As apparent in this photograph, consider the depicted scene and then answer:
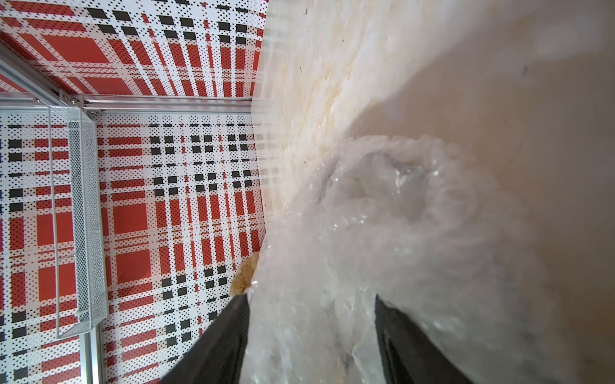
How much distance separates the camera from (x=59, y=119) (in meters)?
0.53

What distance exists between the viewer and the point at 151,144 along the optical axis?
62.0 cm

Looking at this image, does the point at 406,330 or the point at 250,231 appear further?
the point at 250,231

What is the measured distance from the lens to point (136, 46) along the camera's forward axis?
443 millimetres

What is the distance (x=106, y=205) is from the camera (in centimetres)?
56.3

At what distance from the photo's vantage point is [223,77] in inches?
22.96

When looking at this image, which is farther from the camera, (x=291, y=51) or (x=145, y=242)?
(x=145, y=242)

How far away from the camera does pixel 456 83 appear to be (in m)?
0.09

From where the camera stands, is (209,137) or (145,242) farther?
(209,137)

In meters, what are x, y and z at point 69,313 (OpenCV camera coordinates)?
(-0.546, 0.264, 0.491)

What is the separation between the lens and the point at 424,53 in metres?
0.10

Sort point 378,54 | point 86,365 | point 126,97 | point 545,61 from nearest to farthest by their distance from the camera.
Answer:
point 545,61 → point 378,54 → point 86,365 → point 126,97

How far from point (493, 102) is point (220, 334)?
0.12 m

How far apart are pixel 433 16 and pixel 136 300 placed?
76.2 cm

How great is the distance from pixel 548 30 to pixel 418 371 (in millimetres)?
99

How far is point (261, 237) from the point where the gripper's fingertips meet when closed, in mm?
622

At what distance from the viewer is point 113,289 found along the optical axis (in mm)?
543

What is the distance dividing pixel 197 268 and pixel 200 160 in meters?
0.30

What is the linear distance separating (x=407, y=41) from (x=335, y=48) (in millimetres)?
79

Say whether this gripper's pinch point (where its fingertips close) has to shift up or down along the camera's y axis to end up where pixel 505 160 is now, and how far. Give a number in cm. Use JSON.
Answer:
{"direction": "up", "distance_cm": 6.0}

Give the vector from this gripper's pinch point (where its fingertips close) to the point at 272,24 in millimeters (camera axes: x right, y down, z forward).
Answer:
(-57, -293, 244)

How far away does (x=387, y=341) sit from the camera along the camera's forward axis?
0.08 m

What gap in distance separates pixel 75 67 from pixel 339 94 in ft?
2.04

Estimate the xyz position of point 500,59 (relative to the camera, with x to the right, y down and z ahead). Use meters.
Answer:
(0.065, -0.041, 0.073)

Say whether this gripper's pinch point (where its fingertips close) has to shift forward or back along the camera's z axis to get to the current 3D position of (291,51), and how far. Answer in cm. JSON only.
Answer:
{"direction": "forward", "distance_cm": 17.3}

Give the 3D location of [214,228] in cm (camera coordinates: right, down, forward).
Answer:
(-28.2, 10.9, 65.1)

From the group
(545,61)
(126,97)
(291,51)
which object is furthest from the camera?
(126,97)
